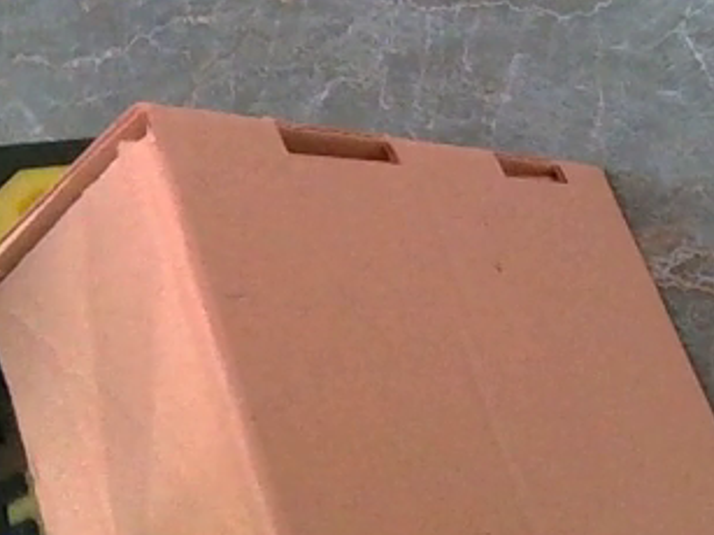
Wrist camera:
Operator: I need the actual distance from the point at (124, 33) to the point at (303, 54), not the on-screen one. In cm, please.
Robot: ~7.0 centimeters.
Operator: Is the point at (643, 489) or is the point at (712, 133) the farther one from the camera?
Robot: The point at (712, 133).
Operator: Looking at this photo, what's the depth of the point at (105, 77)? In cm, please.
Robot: ~26.0 centimeters.
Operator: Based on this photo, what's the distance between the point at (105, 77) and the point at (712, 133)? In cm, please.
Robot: ~17.3 centimeters.
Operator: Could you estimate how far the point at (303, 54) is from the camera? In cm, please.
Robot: ~21.2 centimeters.
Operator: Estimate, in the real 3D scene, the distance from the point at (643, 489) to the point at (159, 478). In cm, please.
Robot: ~6.7 centimeters.
